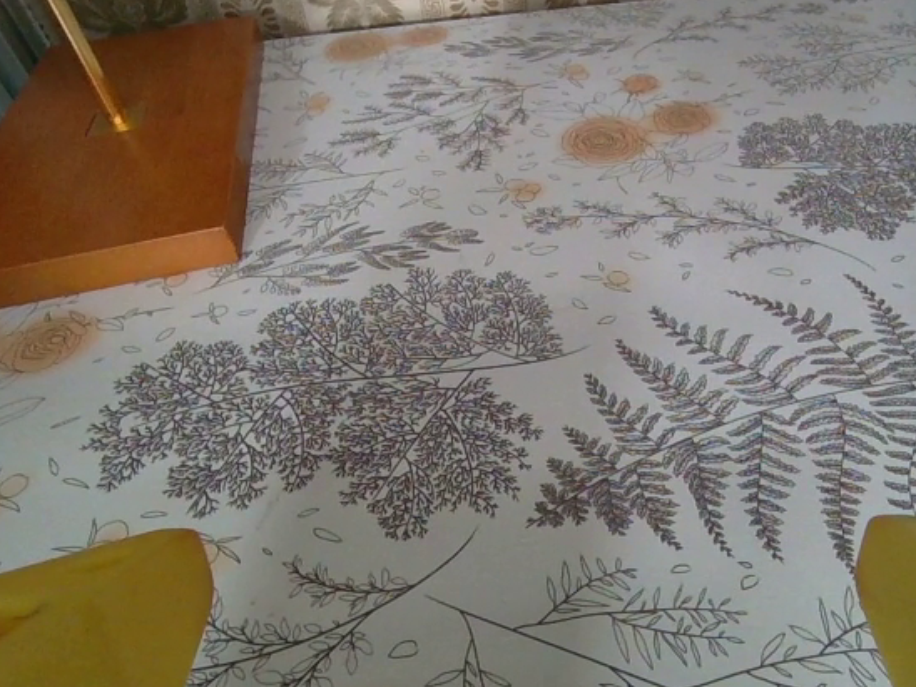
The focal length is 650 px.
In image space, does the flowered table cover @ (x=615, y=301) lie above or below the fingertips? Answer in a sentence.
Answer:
In the photo, the flowered table cover @ (x=615, y=301) is above the fingertips.
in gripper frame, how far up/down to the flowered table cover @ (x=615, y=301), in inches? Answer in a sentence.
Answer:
Go 0.9 inches down.
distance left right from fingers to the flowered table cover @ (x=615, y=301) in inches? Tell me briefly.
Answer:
Estimate: 1.3 inches right.
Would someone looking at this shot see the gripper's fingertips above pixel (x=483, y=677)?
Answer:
Yes.
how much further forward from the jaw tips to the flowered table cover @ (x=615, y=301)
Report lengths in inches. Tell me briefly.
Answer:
5.6 inches more.
